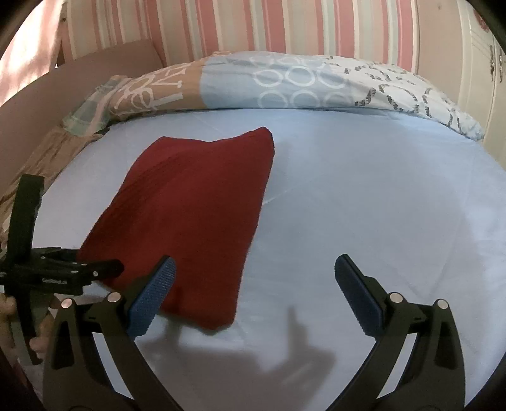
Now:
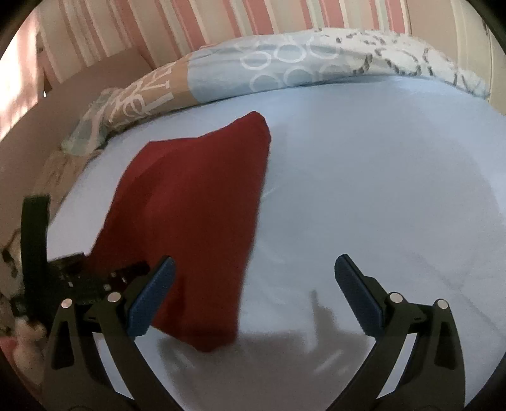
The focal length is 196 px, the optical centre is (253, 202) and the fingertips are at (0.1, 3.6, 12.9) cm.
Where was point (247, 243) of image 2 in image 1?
[247, 243]
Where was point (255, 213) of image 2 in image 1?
[256, 217]
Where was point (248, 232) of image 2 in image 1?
[248, 233]
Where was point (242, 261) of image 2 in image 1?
[241, 258]
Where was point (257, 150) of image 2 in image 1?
[263, 162]
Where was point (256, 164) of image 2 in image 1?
[261, 175]
